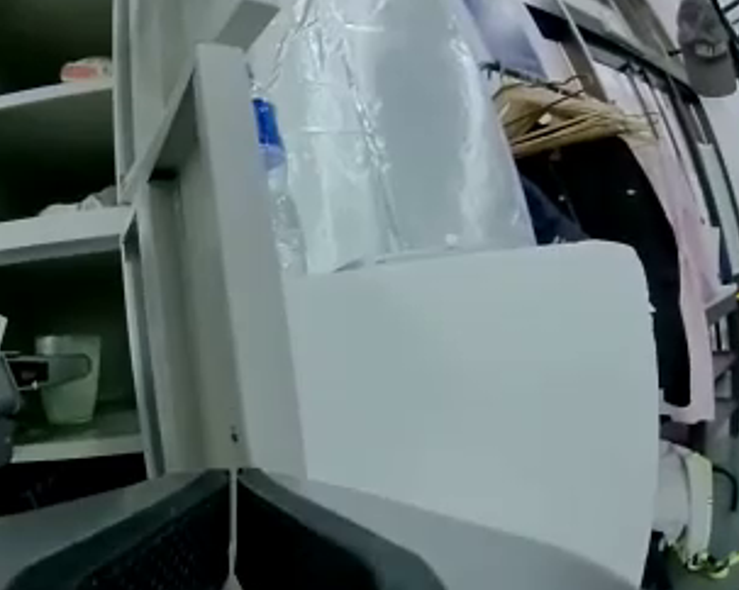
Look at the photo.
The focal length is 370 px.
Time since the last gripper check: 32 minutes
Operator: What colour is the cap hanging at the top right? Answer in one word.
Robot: Grey
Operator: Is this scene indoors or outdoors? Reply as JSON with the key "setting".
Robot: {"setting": "indoors"}
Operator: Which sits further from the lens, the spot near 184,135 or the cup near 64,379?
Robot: the cup
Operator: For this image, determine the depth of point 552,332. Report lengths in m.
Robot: 0.325 m
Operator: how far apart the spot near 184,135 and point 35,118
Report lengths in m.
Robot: 0.410 m
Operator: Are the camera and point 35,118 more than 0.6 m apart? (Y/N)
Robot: N
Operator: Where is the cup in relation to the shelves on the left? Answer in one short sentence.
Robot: The cup is standing on a lower shelf.
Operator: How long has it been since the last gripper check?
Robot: 32 minutes
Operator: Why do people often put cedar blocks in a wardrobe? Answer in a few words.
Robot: To keep moths away
